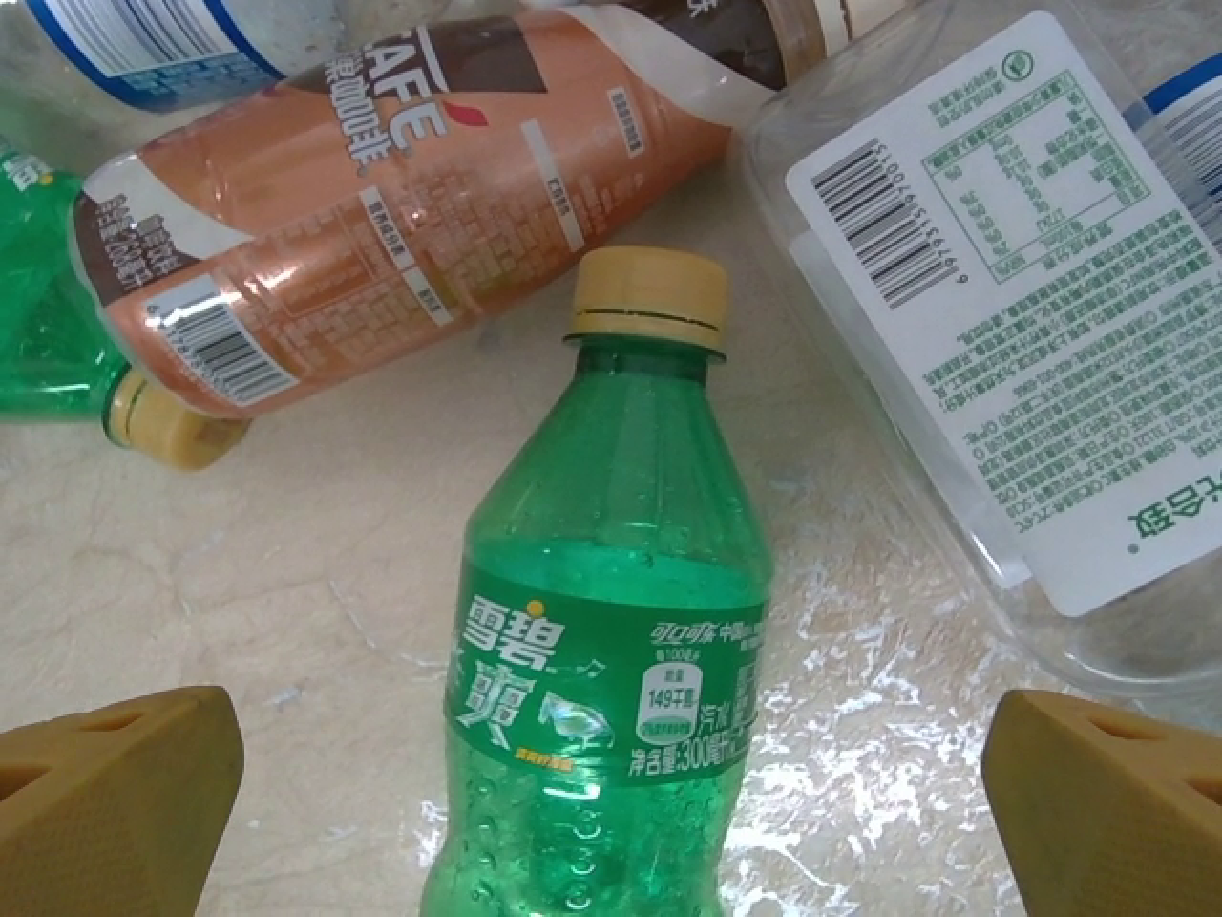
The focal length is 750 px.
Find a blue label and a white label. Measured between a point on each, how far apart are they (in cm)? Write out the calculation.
Blue label: at (163, 56), depth ≈ 15.7 cm
White label: at (1016, 247), depth ≈ 12.8 cm
Difference in the image plane ≈ 17.1 cm
Depth difference = 15.7 − 12.8 = 2.9 cm
Distance = √(difference in the image plane² + depth difference²) = √(17.1² + 2.9²) = 17.3 cm
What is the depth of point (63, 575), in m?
0.214
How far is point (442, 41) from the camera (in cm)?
13.7
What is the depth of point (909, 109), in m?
0.130
